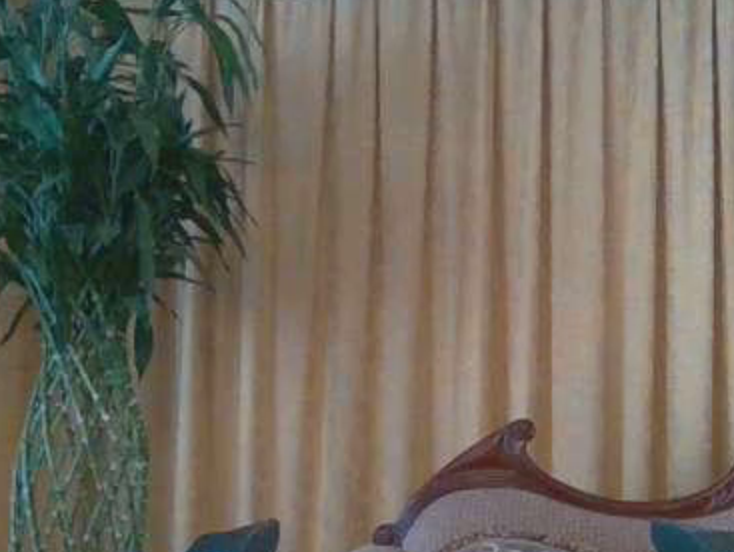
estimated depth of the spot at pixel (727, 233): 7.4 feet.
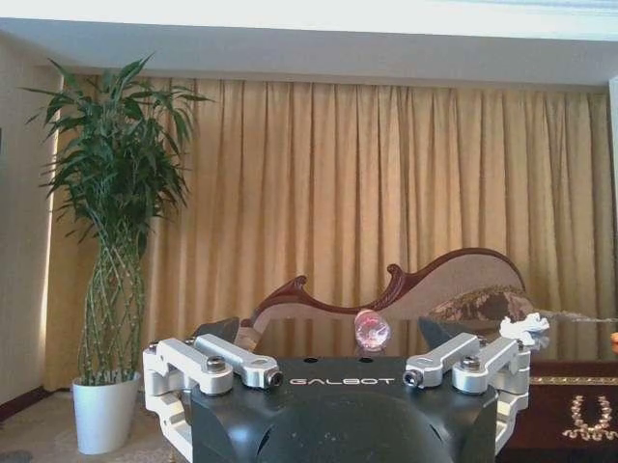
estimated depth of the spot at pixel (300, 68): 8.4 feet.
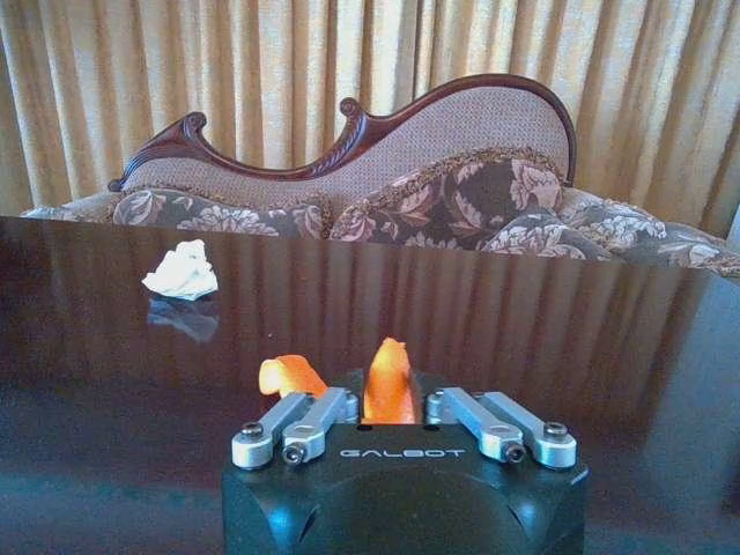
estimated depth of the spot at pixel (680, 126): 6.8 feet.
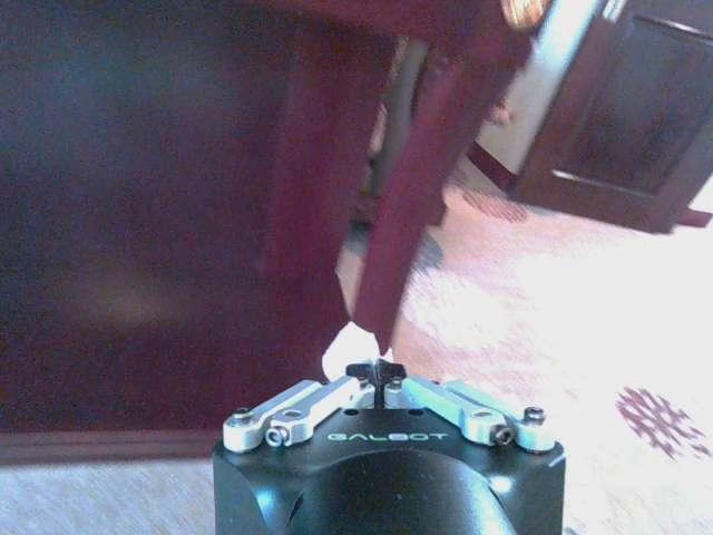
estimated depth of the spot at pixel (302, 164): 2.8 feet.
